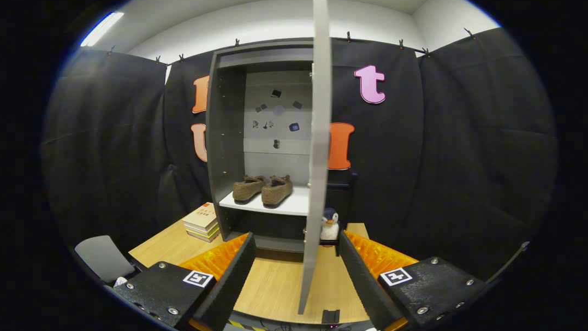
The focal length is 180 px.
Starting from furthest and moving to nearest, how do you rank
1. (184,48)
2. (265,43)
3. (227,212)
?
1. (184,48)
2. (227,212)
3. (265,43)

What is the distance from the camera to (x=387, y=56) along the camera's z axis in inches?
29.85

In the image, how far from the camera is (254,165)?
853 mm

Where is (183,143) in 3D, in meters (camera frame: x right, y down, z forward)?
(-0.783, -0.168, 1.082)

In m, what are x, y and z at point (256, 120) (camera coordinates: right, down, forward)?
(-0.175, -0.240, 0.800)

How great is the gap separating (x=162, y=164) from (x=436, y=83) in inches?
75.61

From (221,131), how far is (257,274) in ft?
2.086

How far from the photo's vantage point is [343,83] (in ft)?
2.757

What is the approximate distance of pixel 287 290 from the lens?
484 millimetres

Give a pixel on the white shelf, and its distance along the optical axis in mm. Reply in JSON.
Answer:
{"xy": [295, 203], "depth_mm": 621}

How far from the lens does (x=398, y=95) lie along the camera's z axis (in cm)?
80.6

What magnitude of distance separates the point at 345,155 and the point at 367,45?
2.647 feet

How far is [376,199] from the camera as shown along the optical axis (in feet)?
3.135

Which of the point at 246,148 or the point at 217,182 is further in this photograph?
the point at 246,148

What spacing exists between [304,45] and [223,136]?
475 millimetres

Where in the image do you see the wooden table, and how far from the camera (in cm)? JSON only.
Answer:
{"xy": [273, 284], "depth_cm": 50.8}

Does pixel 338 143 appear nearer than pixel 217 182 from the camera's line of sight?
No

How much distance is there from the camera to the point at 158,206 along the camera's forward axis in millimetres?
974

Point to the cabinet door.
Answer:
(316, 143)

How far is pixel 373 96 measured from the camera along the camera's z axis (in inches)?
33.00
